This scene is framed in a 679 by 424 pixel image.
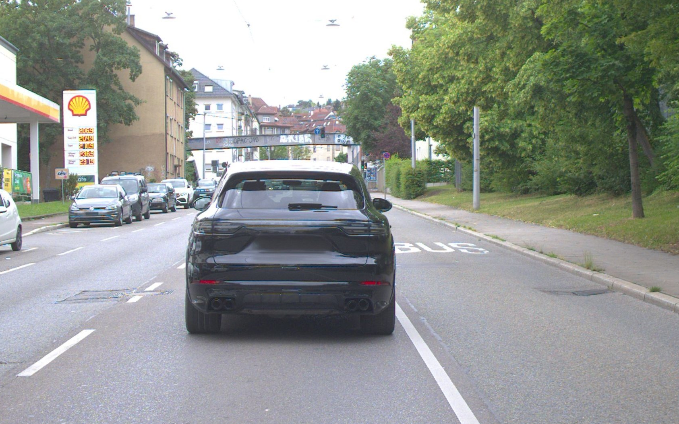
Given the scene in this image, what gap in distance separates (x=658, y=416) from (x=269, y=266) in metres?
4.08

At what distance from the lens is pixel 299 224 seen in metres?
11.9

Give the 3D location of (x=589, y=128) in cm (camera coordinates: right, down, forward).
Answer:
(750, -248, 4144)

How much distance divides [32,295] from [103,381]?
26.9ft

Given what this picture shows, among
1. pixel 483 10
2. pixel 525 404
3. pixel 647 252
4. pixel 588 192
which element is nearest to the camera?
pixel 525 404

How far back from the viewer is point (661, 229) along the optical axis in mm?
28211

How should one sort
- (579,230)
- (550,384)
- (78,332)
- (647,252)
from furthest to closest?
1. (579,230)
2. (647,252)
3. (78,332)
4. (550,384)

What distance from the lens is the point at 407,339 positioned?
12.8 metres

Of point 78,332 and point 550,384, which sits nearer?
point 550,384

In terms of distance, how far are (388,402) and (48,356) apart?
3529 millimetres

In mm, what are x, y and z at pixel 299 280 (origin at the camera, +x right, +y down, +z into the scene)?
(-346, 592, 11962)

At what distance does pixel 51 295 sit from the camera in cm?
1810

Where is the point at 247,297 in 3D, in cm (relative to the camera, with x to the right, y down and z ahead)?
(-80, 74, 1191)

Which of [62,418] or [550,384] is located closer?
[62,418]

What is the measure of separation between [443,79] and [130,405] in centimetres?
5055

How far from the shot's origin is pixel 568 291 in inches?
742

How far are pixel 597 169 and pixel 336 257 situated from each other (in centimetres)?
3464

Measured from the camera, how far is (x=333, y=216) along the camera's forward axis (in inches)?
470

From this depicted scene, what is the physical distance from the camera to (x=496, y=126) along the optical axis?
54201 mm

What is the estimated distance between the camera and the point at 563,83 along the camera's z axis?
37275 millimetres

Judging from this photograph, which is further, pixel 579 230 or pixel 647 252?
pixel 579 230

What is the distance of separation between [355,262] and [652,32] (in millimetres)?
15339

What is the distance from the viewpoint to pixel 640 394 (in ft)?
32.3
